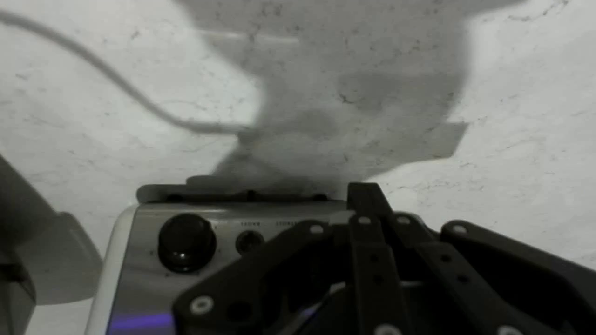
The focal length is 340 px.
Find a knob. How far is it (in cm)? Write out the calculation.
Pixel: (186, 242)
Edges: (186, 213), (186, 272)
Span in pixels = 272 − 213 = 59 px
Real span ≈ 2.9 cm
Depth = focal length × real span ÷ span in pixels = 340 × 2.9 ÷ 59 = 16.7 cm
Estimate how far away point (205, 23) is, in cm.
13.5
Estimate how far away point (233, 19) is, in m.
0.14
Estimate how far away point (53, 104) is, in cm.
16.0
